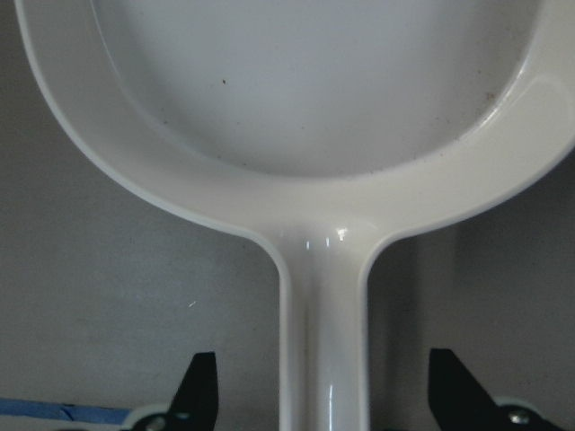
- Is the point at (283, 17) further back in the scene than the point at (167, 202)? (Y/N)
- Y
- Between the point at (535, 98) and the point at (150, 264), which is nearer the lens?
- Between the point at (150, 264) and the point at (535, 98), the one more in the foreground is the point at (535, 98).
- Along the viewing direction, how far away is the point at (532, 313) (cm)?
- The point at (532, 313) appears at a camera distance of 20.5 cm.
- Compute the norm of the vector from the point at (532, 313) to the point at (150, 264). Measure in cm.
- The Euclidean distance from the point at (532, 313) to the point at (150, 264) measures 19.0 cm.
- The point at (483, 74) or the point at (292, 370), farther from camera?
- In this photo, of the point at (483, 74) and the point at (292, 370), the more distant one is the point at (483, 74).
